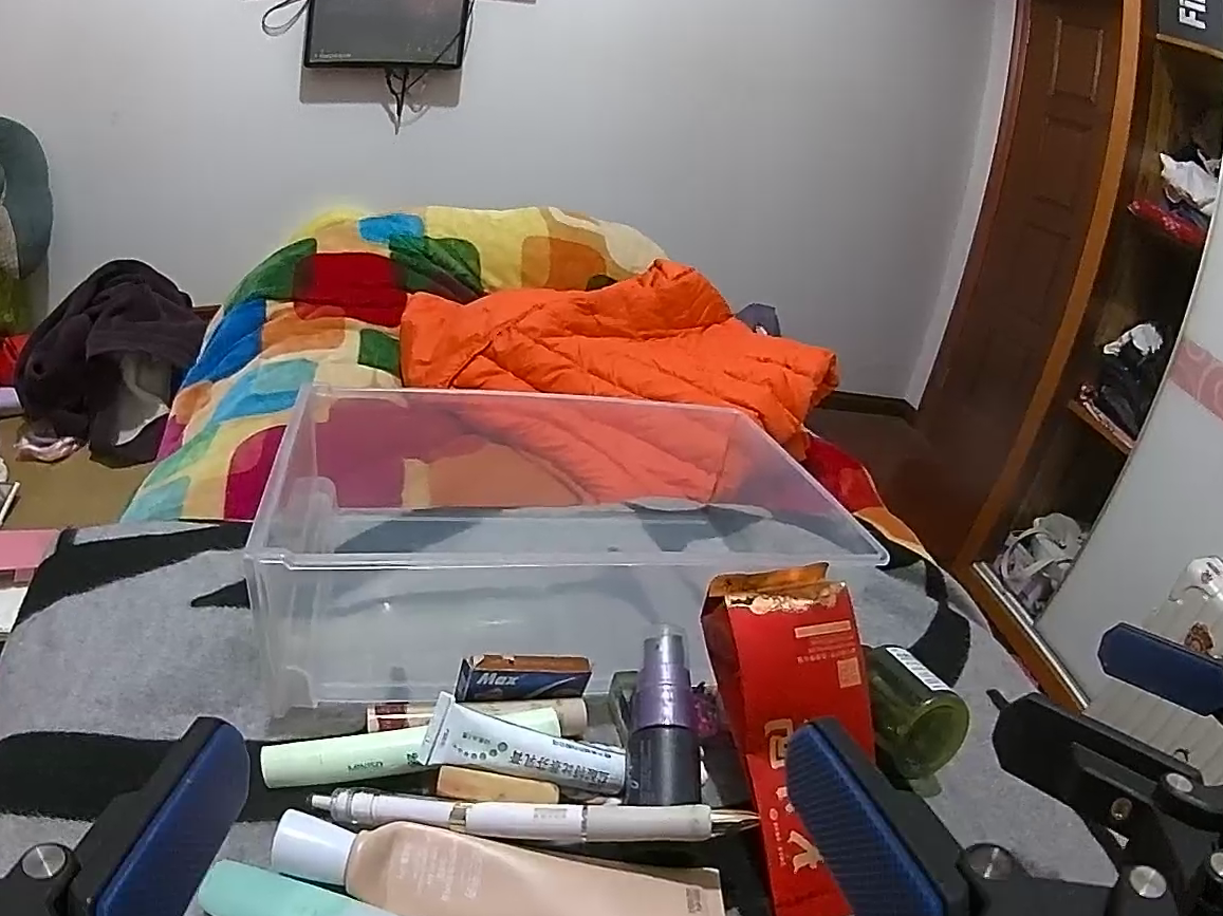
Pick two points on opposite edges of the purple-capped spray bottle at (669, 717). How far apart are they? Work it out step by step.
Physical size ≈ 2.3 cm
Edge pixels: (630, 717), (696, 717)
Apparent size = 696 - 630 = 66 px
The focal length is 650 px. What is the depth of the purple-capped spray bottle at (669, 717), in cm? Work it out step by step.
Depth = focal length × physical size / apparent size = 650 × 2.3 / 66 = 22.7 cm
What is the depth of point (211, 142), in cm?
135.2
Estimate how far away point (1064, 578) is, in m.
1.104
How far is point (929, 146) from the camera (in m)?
1.640
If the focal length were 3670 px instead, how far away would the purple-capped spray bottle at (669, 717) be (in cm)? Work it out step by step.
Depth = focal length × physical size / apparent size = 3670 × 2.3 / 66 = 127.9 cm
